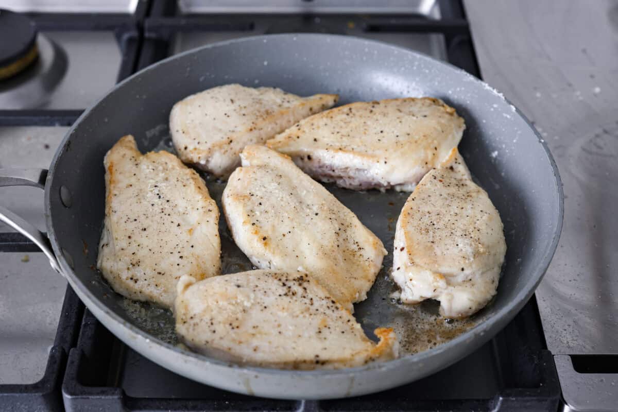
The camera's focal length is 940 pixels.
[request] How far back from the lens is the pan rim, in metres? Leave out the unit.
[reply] 0.511
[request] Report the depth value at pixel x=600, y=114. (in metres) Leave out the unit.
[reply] 0.794
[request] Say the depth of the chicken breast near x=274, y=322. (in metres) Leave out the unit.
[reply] 0.565
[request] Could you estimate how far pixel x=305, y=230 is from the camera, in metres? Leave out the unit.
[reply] 0.637
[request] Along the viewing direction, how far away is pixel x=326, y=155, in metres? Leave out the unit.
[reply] 0.696
